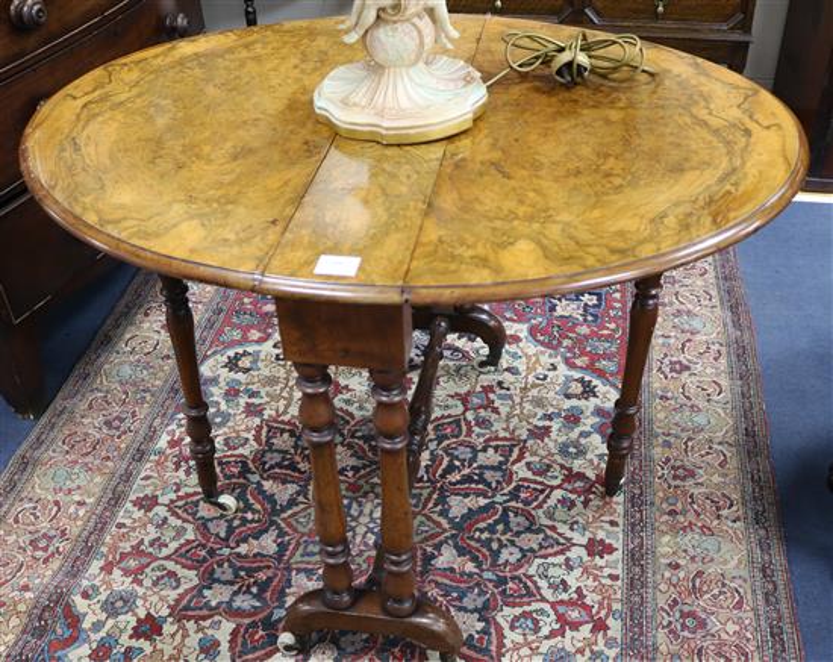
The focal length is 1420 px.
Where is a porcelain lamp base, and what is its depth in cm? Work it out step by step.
Pixel: (402, 100)
Opposite edges: (314, 103), (486, 96)
Apparent span = sqrt((486 - 314)^2 + (103 - 96)^2) = 172 px
Real span ≈ 28.4 cm
Distance = focal length * real span / apparent span = 1420 * 28.4 / 172 = 234.5 cm
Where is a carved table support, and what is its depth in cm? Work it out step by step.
Pixel: (391, 427)
Opposite edges: (336, 303), (382, 633)
Apparent span = sqrt((382 - 336)^2 + (633 - 303)^2) = 333 px
Real span ≈ 54.5 cm
Distance = focal length * real span / apparent span = 1420 * 54.5 / 333 = 232.4 cm
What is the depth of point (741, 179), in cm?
219.3
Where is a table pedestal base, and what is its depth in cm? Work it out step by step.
Pixel: (376, 620)
Opposite edges: (290, 609), (459, 630)
Apparent span = sqrt((459 - 290)^2 + (630 - 609)^2) = 170 px
Real span ≈ 30.3 cm
Distance = focal length * real span / apparent span = 1420 * 30.3 / 170 = 253.1 cm
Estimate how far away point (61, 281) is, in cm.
328.2
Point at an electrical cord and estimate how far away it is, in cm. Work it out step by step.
Pixel: (574, 56)
Opposite edges: (506, 55), (644, 58)
Apparent span = sqrt((644 - 506)^2 + (58 - 55)^2) = 138 px
Real span ≈ 24.9 cm
Distance = focal length * real span / apparent span = 1420 * 24.9 / 138 = 256.2 cm
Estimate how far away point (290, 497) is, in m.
2.929
